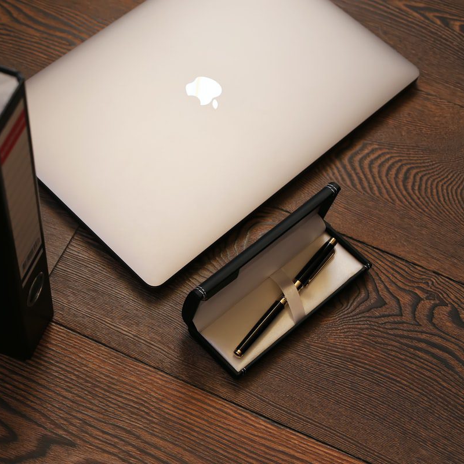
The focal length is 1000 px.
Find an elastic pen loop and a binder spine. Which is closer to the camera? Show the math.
Elastic pen loop: pixel (289, 294), depth ≈ 95.7 cm
Binder spine: pixel (21, 190), depth ≈ 79.6 cm
Compare the depths: 79.6 < 95.7
Closer: binder spine
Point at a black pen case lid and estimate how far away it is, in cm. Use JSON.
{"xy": [251, 258], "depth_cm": 90.8}
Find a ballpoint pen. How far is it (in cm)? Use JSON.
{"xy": [282, 300], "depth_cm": 96.3}
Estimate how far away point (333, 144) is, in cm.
103.4
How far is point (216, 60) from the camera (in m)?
1.043
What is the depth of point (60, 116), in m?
1.023
